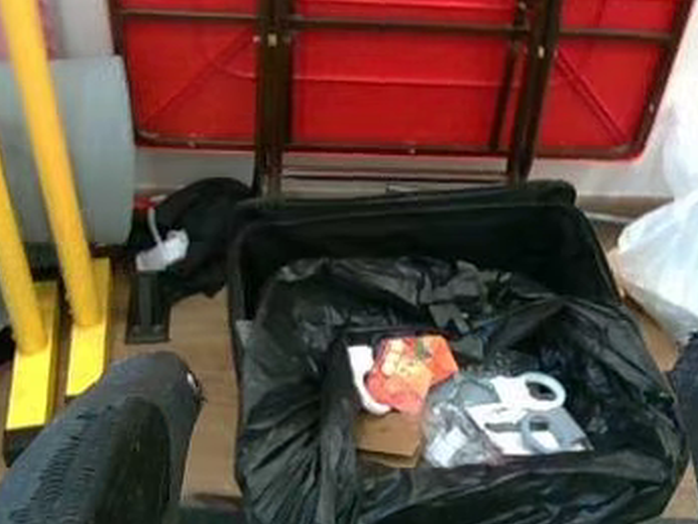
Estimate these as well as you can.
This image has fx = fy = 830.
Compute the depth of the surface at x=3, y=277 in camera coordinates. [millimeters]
About 1026 mm
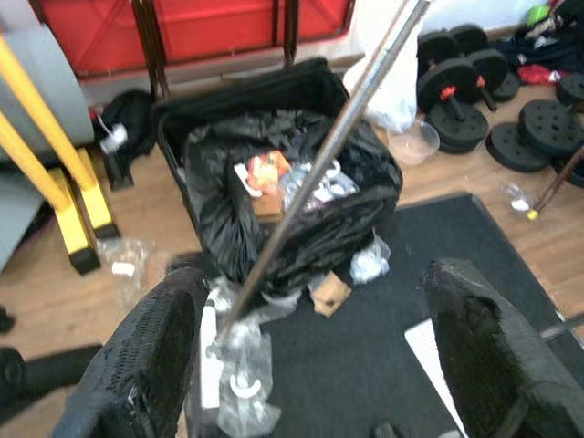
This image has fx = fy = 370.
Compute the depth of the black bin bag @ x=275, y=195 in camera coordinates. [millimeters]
About 870 mm
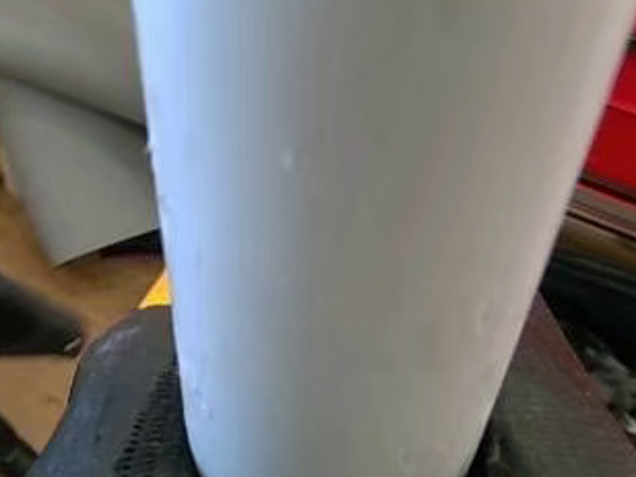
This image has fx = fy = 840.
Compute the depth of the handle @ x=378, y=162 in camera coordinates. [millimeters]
About 55 mm
